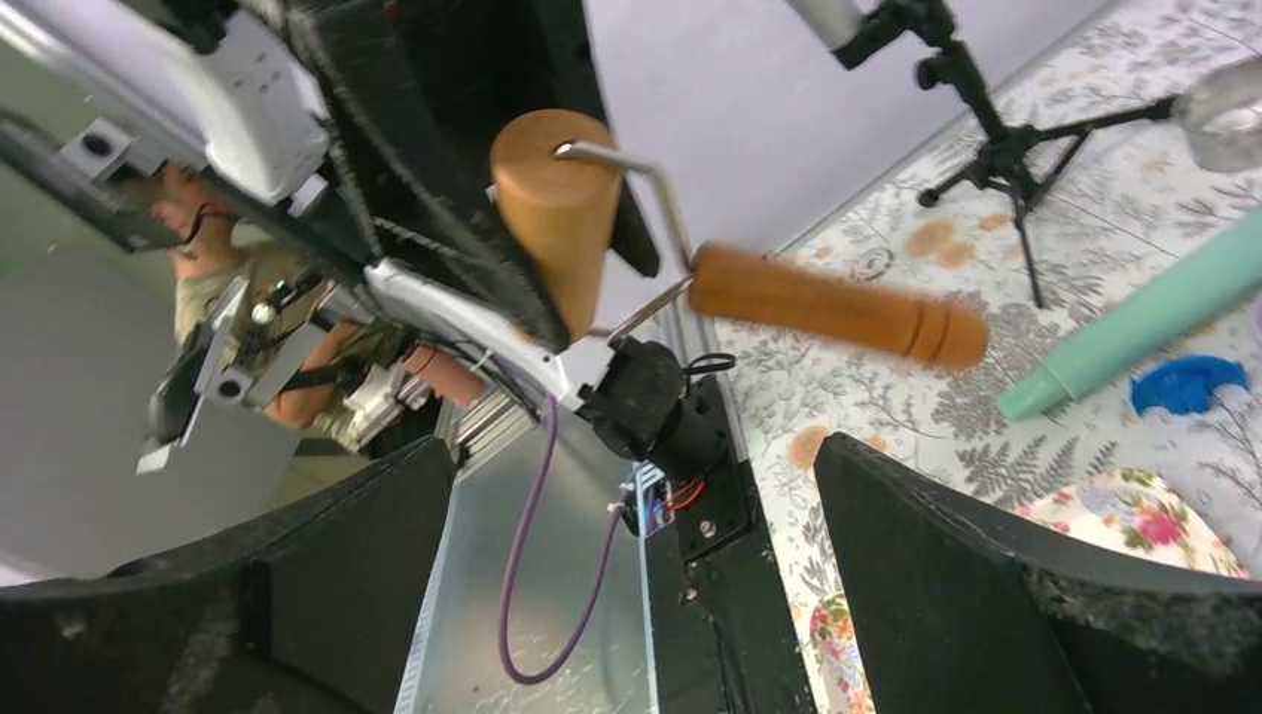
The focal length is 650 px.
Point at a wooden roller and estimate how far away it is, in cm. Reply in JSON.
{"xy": [558, 194], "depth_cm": 19.2}
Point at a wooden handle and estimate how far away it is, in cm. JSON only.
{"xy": [747, 289], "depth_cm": 21.2}
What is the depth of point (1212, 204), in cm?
40.8
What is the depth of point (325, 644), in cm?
9.0
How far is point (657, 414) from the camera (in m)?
0.521
